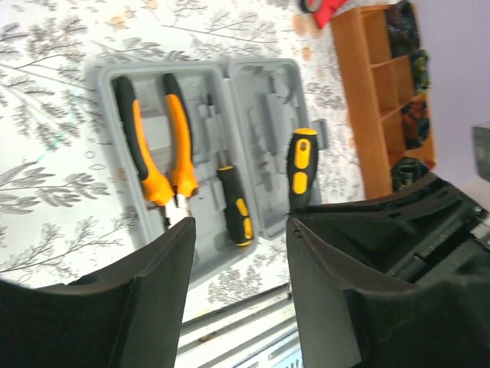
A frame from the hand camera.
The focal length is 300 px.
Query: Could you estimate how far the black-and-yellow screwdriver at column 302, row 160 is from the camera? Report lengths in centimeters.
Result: 22.9cm
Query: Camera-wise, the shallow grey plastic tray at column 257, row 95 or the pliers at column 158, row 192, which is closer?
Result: The pliers
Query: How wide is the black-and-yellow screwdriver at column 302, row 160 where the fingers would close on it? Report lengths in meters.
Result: 0.023m
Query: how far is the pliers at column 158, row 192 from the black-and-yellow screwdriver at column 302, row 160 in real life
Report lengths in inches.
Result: 4.7in
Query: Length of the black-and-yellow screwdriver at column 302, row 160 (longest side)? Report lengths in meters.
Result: 0.066m
